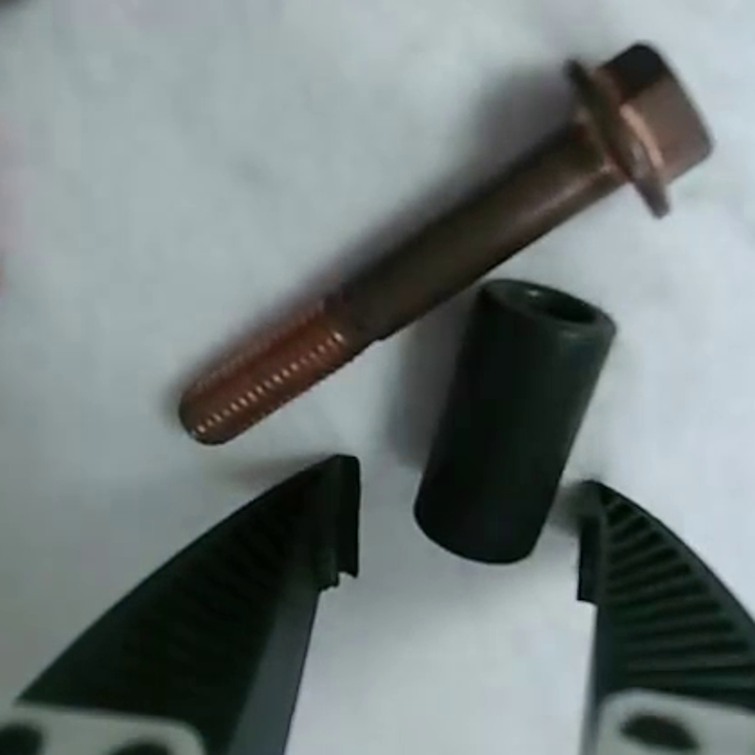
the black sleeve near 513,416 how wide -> Approx. 20 mm.
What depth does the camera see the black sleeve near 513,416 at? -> Approx. 117 mm.
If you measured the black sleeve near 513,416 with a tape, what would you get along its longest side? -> Approx. 44 mm.
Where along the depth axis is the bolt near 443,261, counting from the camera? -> Approx. 113 mm.
